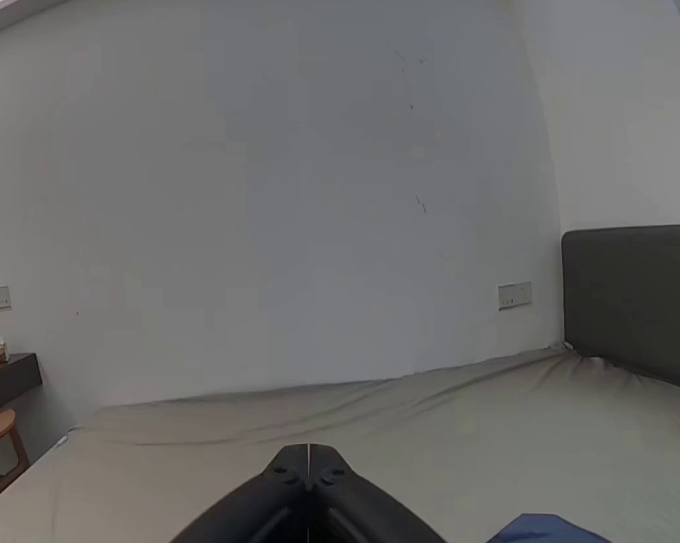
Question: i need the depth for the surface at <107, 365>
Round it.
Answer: 1.2 m

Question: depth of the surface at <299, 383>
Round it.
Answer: 1.3 m

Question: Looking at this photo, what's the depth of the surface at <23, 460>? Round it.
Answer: 0.9 m

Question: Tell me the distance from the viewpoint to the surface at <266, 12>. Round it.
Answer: 1.3 m

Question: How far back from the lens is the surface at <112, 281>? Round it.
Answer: 1.2 m

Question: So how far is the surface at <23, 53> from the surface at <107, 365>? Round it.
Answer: 1.5 m

